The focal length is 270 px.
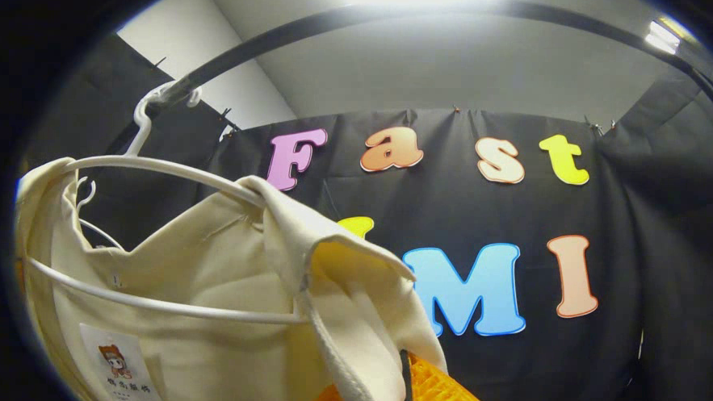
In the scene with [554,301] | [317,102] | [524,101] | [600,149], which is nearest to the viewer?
[554,301]

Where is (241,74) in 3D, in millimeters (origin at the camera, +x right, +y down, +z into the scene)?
(-1169, -1446, 2069)

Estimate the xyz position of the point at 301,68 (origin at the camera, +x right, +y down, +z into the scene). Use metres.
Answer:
(-0.605, -1.535, 2.253)

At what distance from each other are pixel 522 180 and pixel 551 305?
47.2 centimetres

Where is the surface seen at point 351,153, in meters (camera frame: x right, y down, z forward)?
(-0.022, -0.203, 0.973)

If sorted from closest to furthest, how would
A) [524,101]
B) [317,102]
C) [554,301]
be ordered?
[554,301] → [524,101] → [317,102]

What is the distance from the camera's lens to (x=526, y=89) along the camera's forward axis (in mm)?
1926

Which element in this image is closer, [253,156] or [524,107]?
[253,156]

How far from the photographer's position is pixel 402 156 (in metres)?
0.901

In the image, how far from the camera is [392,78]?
2269mm

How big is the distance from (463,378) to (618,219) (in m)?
0.777

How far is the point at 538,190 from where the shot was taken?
0.700 m

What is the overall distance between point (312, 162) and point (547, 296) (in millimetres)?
953

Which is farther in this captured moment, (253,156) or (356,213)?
(253,156)

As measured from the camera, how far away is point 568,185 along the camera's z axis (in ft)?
2.227

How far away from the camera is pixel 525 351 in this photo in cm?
44.3

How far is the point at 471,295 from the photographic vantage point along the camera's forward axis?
570 millimetres

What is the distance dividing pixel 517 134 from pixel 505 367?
940 mm

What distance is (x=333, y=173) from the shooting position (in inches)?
36.83

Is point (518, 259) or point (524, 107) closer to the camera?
point (518, 259)

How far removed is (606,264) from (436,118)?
2.952 feet

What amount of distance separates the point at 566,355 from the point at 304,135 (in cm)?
131.1

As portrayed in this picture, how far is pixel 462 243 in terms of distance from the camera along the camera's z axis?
66.2 centimetres
